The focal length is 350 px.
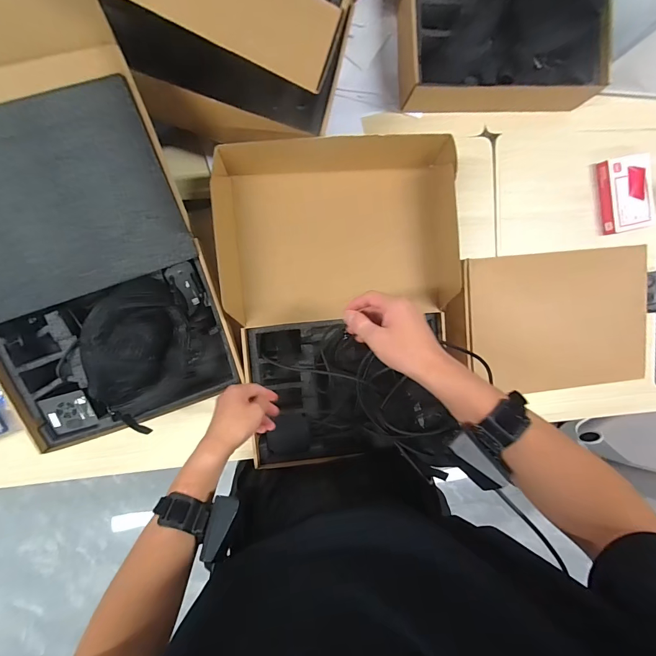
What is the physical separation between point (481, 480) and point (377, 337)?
188mm

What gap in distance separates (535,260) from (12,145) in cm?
93.7

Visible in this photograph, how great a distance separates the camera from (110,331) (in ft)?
1.735

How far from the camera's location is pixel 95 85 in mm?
479

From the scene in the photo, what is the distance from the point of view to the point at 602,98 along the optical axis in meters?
0.718

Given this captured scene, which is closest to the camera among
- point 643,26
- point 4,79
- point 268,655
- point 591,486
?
point 268,655

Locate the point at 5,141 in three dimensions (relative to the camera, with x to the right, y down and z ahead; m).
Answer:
(-0.427, -0.245, 0.478)

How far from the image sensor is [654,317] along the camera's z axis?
75.8cm

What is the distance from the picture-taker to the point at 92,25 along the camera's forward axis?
0.437 meters

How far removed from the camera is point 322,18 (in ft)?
1.310

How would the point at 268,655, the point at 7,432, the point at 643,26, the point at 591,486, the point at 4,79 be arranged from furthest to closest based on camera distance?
the point at 7,432
the point at 643,26
the point at 4,79
the point at 591,486
the point at 268,655

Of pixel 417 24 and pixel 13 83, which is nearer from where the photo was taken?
pixel 13 83

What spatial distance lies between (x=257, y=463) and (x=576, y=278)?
2.392 ft

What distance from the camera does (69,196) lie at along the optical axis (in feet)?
1.667

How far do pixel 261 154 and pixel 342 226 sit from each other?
0.532ft

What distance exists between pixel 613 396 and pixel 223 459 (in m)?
0.905

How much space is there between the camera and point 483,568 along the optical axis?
299 millimetres

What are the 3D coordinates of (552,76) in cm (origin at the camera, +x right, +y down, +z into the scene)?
(40.0, -44.6, 65.1)

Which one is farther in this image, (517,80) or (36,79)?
(517,80)

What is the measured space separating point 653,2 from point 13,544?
2420 millimetres

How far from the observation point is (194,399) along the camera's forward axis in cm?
61.9

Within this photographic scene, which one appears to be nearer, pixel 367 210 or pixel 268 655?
pixel 268 655

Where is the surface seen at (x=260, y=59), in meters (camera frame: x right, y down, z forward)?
(-0.078, -0.310, 0.426)
